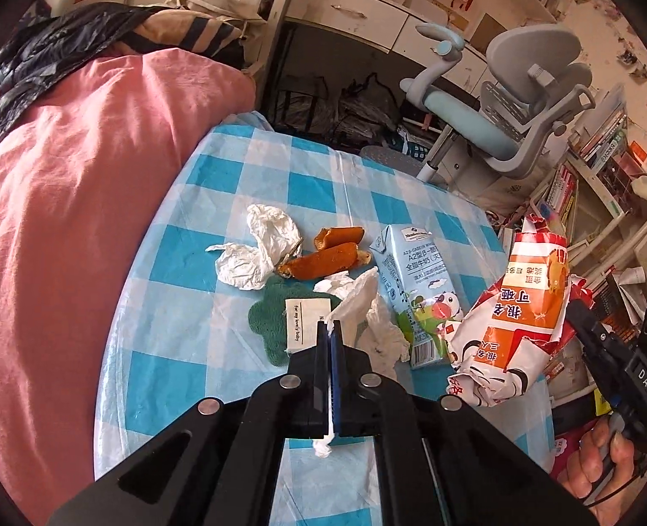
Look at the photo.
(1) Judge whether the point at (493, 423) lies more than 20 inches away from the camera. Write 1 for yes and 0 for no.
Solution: 0
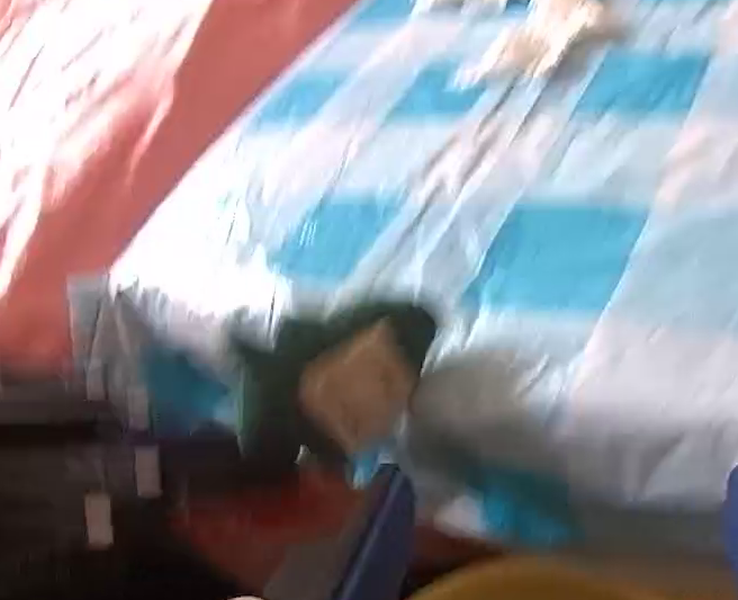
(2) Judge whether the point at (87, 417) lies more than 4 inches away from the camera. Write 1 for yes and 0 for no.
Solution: 1
